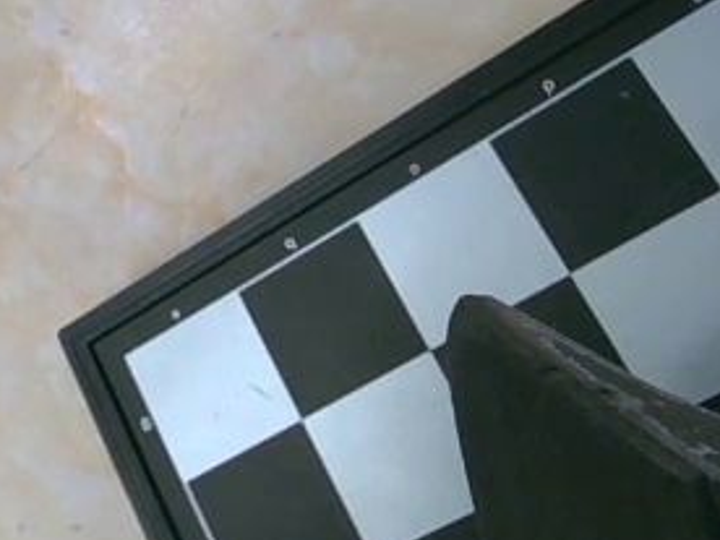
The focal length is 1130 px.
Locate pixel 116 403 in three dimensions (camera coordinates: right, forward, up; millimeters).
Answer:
(-64, 294, -35)

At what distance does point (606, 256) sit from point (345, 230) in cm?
5.9

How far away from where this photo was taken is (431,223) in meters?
0.272

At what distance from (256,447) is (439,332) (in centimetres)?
5.3

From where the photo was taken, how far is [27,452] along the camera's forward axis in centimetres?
32.5

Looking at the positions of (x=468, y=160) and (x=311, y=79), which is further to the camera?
(x=311, y=79)

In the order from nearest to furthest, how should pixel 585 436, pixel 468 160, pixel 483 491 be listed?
1. pixel 585 436
2. pixel 483 491
3. pixel 468 160

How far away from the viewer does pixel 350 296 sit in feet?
0.910

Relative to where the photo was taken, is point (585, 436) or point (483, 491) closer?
point (585, 436)

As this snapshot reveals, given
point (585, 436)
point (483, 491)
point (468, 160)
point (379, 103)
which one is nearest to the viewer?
point (585, 436)

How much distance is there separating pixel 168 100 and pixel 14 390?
0.320ft

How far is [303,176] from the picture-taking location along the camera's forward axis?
0.282 meters

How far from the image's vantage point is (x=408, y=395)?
272mm

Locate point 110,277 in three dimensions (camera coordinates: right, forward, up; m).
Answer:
(-0.072, 0.319, -0.002)

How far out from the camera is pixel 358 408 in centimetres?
27.5

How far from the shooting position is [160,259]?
31.4cm

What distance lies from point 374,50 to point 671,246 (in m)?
0.091

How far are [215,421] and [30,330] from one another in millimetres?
75

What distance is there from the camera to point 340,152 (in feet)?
0.916

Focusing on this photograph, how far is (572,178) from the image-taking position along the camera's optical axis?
26.4cm

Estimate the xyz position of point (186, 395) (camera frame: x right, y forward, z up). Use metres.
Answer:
(-0.045, 0.288, -0.032)

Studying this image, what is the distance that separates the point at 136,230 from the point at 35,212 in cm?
3.5

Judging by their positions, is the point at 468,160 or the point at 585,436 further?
the point at 468,160
